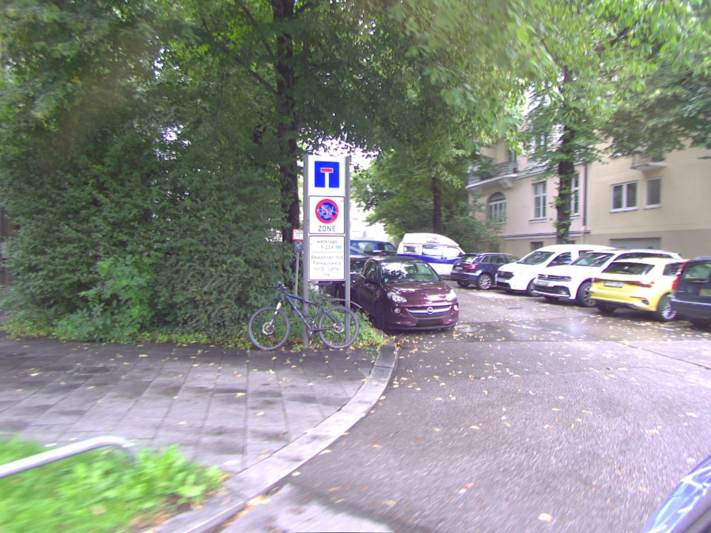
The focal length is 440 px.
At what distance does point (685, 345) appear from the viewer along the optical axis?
7418mm

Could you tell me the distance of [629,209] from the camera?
2289cm

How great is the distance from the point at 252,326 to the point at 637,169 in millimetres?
22926

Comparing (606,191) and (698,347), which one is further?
(606,191)

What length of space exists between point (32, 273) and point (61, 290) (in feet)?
3.37

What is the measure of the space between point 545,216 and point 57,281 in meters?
27.8

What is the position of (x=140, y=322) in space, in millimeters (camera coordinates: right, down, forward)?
(-3712, 927, 7525)

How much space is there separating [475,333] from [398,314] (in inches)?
59.5

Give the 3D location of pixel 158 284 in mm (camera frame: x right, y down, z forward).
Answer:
(-3228, 273, 7124)

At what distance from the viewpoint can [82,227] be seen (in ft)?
23.3

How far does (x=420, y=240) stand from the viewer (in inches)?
928

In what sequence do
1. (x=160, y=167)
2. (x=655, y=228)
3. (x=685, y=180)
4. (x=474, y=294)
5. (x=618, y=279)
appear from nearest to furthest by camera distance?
(x=160, y=167), (x=618, y=279), (x=474, y=294), (x=685, y=180), (x=655, y=228)

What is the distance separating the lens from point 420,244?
2343 cm

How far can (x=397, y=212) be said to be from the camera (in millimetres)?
35669

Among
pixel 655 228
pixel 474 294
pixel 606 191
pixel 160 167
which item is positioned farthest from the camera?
pixel 606 191

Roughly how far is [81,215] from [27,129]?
1435 millimetres

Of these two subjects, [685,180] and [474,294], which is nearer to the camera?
[474,294]

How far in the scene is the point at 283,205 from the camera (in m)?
9.45

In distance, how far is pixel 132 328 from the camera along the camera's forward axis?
6904 mm

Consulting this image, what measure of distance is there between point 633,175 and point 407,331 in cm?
1964

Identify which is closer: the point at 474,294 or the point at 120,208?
the point at 120,208

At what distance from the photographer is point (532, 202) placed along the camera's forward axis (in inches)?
1181

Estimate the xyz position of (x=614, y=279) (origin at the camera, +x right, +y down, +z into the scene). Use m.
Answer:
(6.27, 0.29, 10.90)
